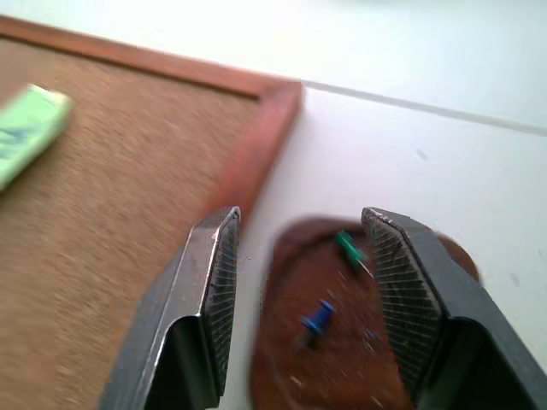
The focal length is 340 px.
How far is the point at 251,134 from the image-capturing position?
181 mm

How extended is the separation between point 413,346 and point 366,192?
113 mm

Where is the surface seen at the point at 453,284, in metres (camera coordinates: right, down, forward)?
(0.035, 0.015, 0.064)

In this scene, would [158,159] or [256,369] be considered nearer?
[256,369]

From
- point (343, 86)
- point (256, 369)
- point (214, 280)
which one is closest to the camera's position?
point (214, 280)

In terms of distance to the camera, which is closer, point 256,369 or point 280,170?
point 256,369

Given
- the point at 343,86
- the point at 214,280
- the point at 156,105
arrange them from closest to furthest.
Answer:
the point at 214,280, the point at 156,105, the point at 343,86

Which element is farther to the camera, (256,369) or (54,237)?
(54,237)

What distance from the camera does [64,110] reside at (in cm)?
19.8

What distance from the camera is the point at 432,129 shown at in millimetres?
198

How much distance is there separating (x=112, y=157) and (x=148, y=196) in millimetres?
35

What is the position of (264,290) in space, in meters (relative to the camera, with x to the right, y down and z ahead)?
(-0.002, 0.037, 0.145)

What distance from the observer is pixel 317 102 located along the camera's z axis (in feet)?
0.690

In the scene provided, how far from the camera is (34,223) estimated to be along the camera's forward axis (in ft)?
0.523

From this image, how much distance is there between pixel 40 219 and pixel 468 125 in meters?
0.239

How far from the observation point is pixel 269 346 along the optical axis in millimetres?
129

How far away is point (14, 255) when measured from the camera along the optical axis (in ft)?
0.496

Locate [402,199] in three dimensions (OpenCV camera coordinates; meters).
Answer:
(0.069, -0.003, 0.173)

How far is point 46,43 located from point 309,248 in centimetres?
23.1

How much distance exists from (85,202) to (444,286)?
161 millimetres

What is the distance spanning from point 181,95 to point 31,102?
0.294ft

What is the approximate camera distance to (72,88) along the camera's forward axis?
20.9 centimetres

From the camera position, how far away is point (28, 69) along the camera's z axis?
22.0cm
